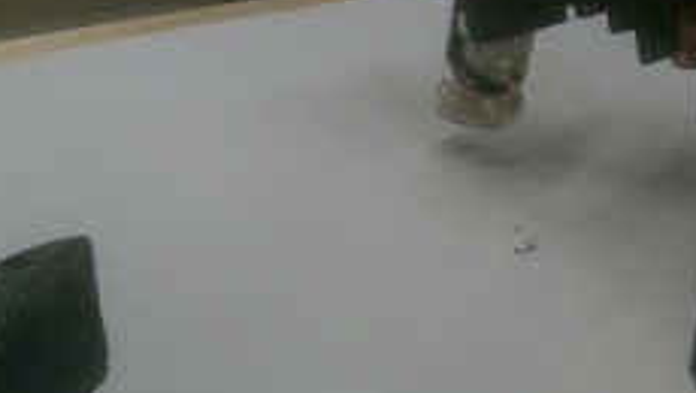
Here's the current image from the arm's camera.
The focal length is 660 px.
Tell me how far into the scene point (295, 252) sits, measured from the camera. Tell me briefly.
Seen from the camera, point (295, 252) lies at a depth of 244 mm.
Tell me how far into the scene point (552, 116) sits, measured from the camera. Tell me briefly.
Seen from the camera, point (552, 116) lies at a depth of 379 mm.
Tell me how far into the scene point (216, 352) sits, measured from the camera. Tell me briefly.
Seen from the camera, point (216, 352) lies at a depth of 196 mm.
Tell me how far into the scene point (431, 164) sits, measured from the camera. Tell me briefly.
Seen from the camera, point (431, 164) lies at a depth of 314 mm.
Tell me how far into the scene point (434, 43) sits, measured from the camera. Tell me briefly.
Seen from the camera, point (434, 43) lies at a depth of 484 mm.
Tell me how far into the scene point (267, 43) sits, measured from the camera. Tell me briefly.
Seen from the camera, point (267, 43) lies at a depth of 453 mm.
